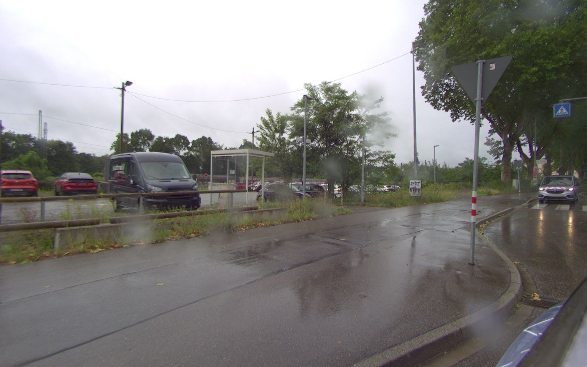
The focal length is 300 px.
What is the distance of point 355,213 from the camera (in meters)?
11.2

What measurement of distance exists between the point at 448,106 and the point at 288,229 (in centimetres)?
3692

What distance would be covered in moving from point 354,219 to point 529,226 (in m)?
5.45

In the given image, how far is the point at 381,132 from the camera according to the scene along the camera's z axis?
19133 mm

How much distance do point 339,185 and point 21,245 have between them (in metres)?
15.7

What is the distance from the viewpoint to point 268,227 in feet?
26.1

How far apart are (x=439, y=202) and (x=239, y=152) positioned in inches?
436

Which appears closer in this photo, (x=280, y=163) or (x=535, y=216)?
(x=535, y=216)

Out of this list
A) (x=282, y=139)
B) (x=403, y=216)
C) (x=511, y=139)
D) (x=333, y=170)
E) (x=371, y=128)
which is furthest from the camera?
(x=511, y=139)

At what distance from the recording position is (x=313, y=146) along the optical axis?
57.2 feet

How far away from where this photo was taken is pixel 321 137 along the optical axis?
17315 millimetres

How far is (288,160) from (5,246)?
44.0 ft

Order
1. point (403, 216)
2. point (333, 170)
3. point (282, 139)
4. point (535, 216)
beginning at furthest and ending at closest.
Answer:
1. point (333, 170)
2. point (282, 139)
3. point (535, 216)
4. point (403, 216)

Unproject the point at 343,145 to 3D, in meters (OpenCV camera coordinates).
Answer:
(3.33, -2.04, 18.67)

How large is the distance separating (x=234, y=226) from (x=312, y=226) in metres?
2.04

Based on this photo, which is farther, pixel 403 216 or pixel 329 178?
pixel 329 178

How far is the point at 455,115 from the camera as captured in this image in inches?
1478

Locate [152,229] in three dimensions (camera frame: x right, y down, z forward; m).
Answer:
(-2.85, 1.00, 6.32)

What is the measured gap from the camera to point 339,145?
17.0m

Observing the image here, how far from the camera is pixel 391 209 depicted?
12880mm

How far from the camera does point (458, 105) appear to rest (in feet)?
124

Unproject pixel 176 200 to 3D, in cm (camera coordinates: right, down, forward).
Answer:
(-388, 66, 1038)

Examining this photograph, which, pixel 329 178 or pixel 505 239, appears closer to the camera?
pixel 505 239
